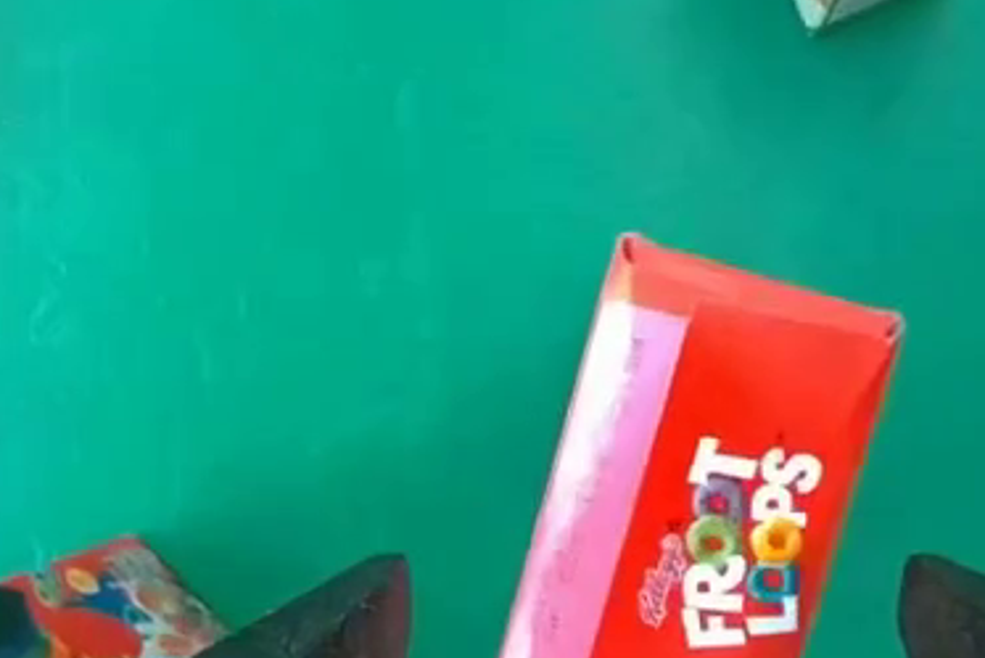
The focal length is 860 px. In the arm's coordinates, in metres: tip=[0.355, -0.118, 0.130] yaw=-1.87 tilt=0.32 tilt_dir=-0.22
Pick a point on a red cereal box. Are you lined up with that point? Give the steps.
Red cereal box: at (735, 371)
Spot straight below the gripper: (654, 573)
Error right in the image: about 0.011 m
Error up in the image: about 0.029 m
Image right, in the arm's axes = (cos(yaw), sin(yaw)) = (cos(-1.87), sin(-1.87)) = (-0.295, -0.956)
Image up, in the arm's axes = (-sin(yaw), cos(yaw)) = (0.956, -0.295)
Move = error right * image right + error up * image up = 0.011 * (-0.295, -0.956) + 0.029 * (0.956, -0.295) = (0.024, -0.019) m
Goal = tip + move = (0.355, -0.118) + (0.024, -0.019) = (0.379, -0.137) m
Length of the move = sqrt(0.024^2 + (-0.019)^2) = 0.031 m
Lined up (within 0.02 m)? 0.031 >= 0.02, so no
